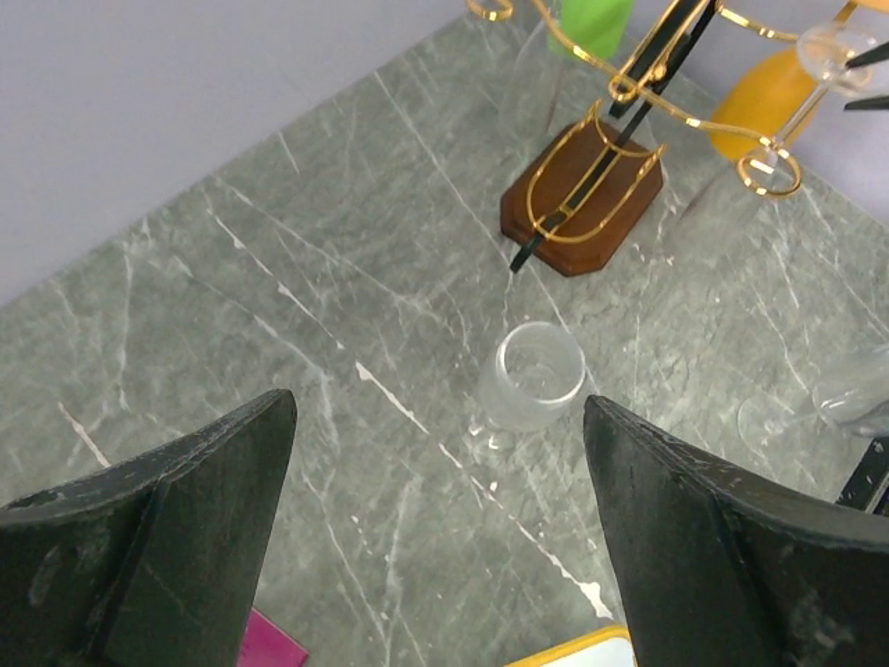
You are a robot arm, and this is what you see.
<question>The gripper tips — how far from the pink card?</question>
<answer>39.1 cm.</answer>
